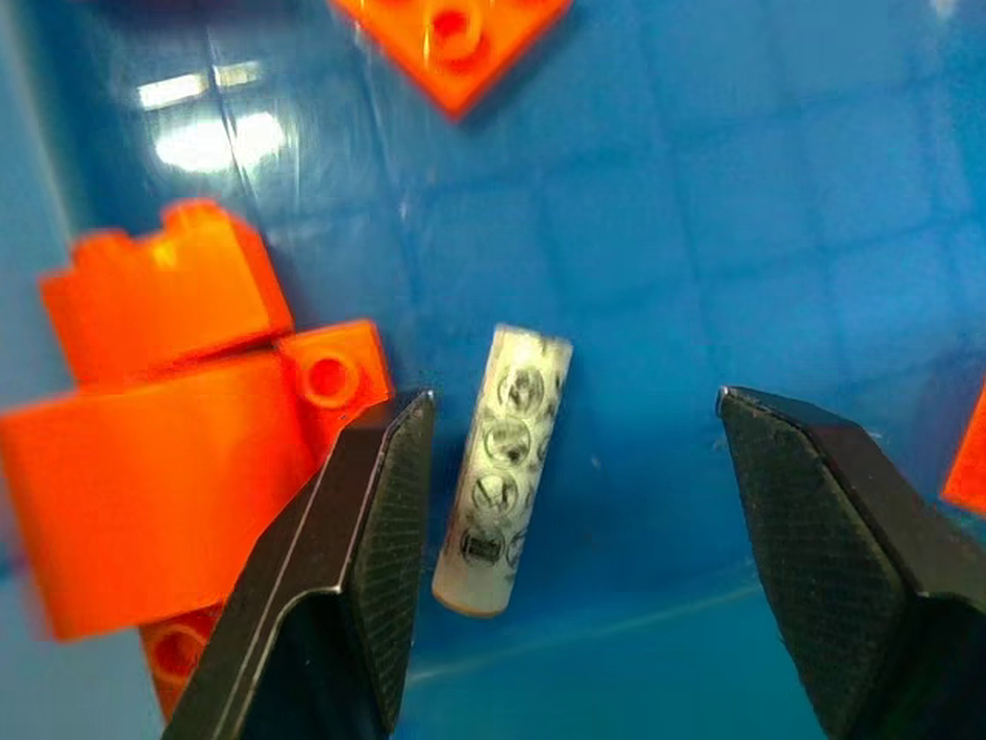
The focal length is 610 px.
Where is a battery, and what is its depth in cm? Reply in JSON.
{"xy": [501, 469], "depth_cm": 10.9}
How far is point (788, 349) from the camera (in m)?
0.12
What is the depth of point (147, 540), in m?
0.08
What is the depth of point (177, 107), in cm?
10.8
